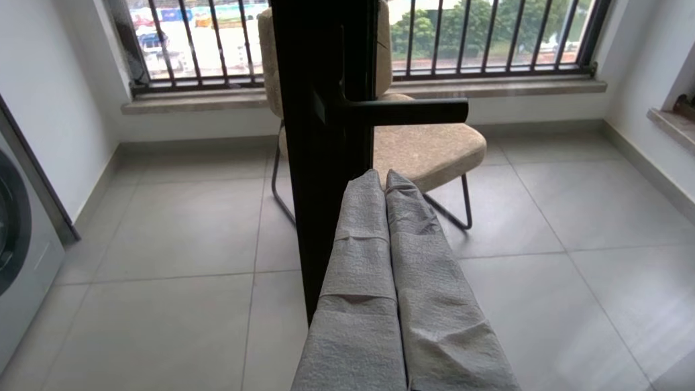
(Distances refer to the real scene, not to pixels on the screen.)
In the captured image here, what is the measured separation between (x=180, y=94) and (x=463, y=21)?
1.441 metres

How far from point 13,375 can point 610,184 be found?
2465 mm

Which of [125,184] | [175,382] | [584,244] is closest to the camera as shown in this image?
[175,382]

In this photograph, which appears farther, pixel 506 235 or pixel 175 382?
pixel 506 235

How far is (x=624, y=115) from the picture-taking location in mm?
2253

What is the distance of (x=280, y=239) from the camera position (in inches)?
70.03

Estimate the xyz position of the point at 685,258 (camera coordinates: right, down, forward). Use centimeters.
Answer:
(130.1, 24.3, 165.1)

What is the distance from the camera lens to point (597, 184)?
204.6cm

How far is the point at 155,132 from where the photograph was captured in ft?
7.292

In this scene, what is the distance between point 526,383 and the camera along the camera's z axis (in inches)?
49.70

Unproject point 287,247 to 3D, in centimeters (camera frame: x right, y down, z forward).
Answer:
(-23.7, 20.7, 172.7)

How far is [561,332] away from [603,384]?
0.635 feet

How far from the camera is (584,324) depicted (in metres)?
1.422

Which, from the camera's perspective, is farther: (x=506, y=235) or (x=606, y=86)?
(x=606, y=86)

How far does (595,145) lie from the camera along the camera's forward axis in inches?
91.55

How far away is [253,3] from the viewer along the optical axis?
1.992 m

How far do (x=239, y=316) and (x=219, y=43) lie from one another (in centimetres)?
134.3

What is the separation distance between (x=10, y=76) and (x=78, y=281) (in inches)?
29.40

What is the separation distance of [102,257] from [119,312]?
314 mm

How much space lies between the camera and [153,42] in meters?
2.102

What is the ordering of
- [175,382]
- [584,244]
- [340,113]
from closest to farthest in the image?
[340,113] < [175,382] < [584,244]

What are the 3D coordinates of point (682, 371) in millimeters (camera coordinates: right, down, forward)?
(1010, 529, 1276)
